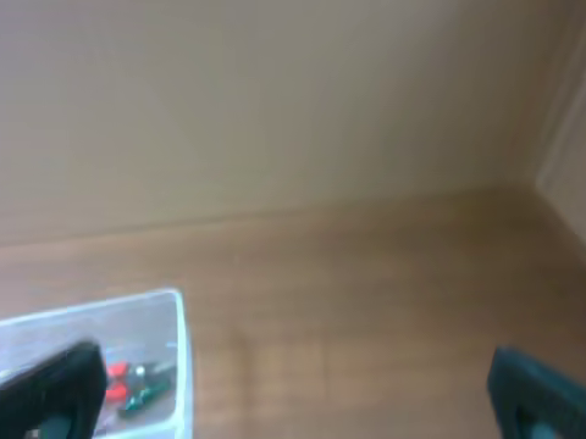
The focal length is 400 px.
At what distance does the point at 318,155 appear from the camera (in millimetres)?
708

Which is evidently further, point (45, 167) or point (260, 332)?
point (45, 167)

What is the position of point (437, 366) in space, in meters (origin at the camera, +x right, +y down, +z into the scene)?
(0.198, 0.201, 0.537)

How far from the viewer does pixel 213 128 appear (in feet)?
2.13

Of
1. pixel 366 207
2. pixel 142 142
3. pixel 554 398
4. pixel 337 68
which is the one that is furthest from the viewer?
pixel 366 207

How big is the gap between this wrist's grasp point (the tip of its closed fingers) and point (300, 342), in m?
0.51

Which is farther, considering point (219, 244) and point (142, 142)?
point (219, 244)

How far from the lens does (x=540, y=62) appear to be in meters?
0.63

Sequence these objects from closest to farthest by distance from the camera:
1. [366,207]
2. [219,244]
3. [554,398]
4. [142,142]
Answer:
[554,398], [142,142], [219,244], [366,207]

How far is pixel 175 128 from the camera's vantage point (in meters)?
0.64

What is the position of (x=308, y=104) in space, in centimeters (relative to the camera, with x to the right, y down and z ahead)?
(2.5, -18.6, 63.7)

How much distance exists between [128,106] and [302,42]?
0.28 m

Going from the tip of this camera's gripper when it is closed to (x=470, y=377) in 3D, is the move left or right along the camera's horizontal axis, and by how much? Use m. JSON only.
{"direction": "right", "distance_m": 0.236}

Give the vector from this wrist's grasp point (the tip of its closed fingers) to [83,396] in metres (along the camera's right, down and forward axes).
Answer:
(-0.047, 0.004, -0.009)

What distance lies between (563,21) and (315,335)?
604 mm

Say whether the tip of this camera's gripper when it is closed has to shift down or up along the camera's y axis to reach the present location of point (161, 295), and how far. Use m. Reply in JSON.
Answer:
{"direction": "down", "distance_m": 0.067}

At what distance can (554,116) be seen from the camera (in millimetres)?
702

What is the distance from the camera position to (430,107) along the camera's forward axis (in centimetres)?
66.8

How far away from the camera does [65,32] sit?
52.4 cm

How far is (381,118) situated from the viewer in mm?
670

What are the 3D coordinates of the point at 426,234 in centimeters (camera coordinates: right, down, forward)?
(24.6, 2.8, 72.3)

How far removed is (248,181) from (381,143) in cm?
25.0

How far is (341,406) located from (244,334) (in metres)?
0.17

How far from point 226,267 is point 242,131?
23.5 cm

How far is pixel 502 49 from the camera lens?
0.61 m

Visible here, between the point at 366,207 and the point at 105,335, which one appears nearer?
the point at 105,335

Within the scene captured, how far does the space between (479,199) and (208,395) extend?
615mm
